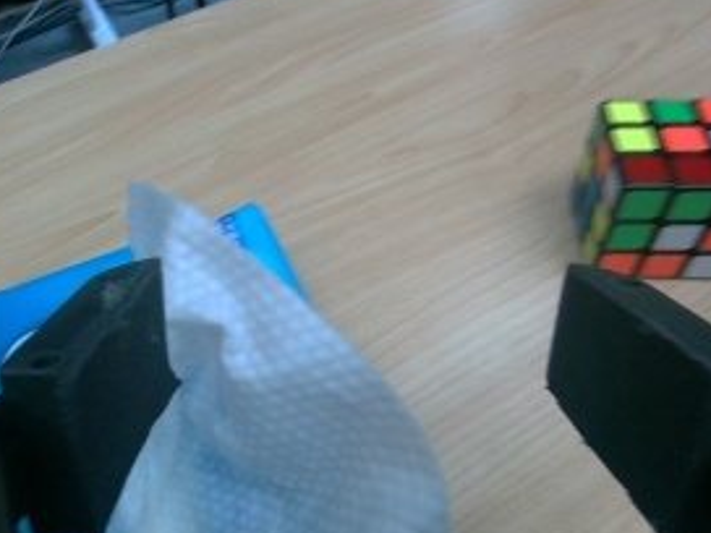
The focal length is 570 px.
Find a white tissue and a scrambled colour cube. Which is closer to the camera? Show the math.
White tissue: pixel (283, 497), depth ≈ 13.8 cm
Scrambled colour cube: pixel (675, 186), depth ≈ 21.4 cm
Compare the depths: 13.8 < 21.4
Closer: white tissue
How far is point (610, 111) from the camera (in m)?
0.242
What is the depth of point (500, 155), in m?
0.316
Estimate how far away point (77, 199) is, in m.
0.338
